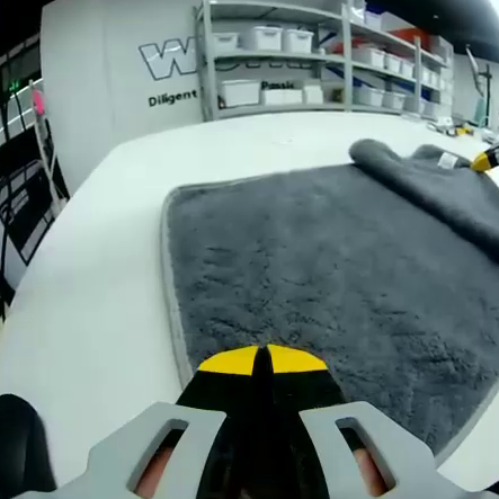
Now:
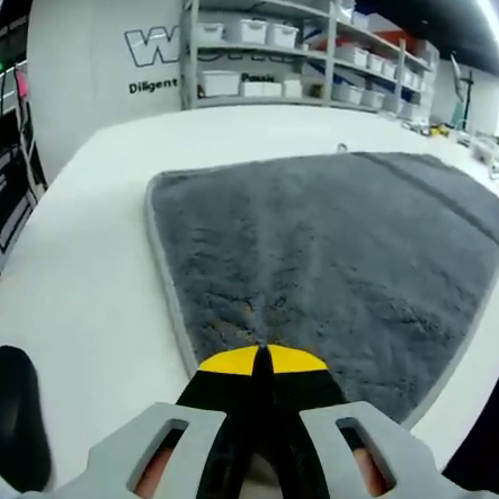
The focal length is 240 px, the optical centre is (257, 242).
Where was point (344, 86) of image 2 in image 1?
[364, 88]
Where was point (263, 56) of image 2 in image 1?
[280, 63]
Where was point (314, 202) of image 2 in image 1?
[339, 218]
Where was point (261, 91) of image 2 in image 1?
[282, 99]
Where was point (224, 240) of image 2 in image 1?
[239, 267]
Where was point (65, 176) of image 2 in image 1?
[82, 193]
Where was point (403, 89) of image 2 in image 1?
[423, 88]
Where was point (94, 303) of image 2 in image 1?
[100, 335]
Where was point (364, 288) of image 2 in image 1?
[393, 322]
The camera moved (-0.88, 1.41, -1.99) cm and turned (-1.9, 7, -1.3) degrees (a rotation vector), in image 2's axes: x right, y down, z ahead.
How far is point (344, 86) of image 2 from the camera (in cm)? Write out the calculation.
Match in image 1: (364, 88)
Lens distortion: too large to triangulate
Estimated depth ≈ 260.3 cm
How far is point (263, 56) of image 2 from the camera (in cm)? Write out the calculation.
Match in image 1: (280, 63)
Lens distortion: too large to triangulate
Estimated depth ≈ 226.0 cm
